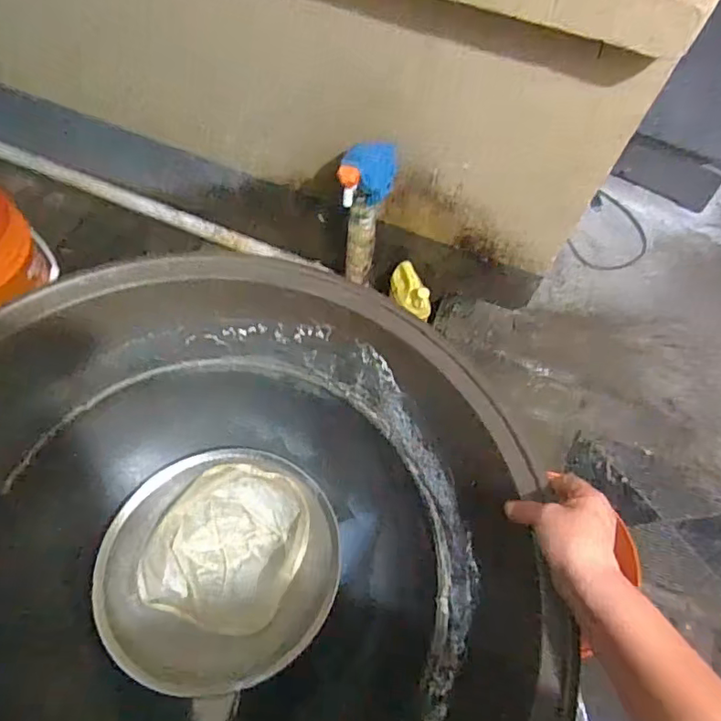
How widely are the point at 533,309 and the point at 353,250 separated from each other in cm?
48.4

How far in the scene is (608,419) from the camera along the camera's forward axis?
4.539 feet

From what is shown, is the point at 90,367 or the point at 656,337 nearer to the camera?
the point at 90,367

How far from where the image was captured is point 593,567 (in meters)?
0.435

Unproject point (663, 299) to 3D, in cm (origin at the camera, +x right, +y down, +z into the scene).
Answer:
(77.9, -15.6, 146.3)

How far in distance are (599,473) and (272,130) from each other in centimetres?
114.3

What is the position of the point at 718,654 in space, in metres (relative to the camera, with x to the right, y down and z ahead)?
(0.746, 0.615, 1.162)

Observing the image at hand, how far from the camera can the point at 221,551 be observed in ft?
2.161

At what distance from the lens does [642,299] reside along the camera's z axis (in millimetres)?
1464

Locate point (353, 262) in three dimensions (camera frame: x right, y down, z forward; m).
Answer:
(-0.021, -0.246, 1.400)

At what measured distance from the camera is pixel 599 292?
1.469 metres

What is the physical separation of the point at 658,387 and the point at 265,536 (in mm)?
1226

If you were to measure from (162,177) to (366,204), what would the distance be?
0.796 meters

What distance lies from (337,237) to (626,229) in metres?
0.816

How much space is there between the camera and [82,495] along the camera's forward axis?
24.83 inches

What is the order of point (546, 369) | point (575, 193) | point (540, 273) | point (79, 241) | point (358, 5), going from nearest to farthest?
point (358, 5) < point (575, 193) < point (540, 273) < point (546, 369) < point (79, 241)

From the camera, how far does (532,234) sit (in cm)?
122.2

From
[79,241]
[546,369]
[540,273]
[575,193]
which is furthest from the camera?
[79,241]

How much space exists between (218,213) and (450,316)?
0.750 meters

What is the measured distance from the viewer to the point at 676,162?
5.427 feet

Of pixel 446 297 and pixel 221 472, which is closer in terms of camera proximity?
pixel 221 472

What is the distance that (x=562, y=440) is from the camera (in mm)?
1402
